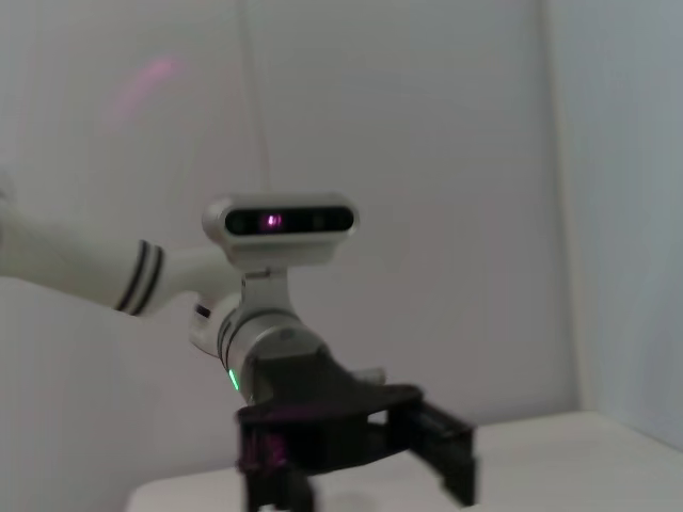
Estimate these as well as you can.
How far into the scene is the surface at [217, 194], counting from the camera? 0.717 meters
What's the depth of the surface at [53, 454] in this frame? 0.719 meters
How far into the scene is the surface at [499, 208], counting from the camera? 0.773 meters
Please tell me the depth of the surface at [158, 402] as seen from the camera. 0.732 meters
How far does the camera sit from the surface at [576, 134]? 0.745 meters
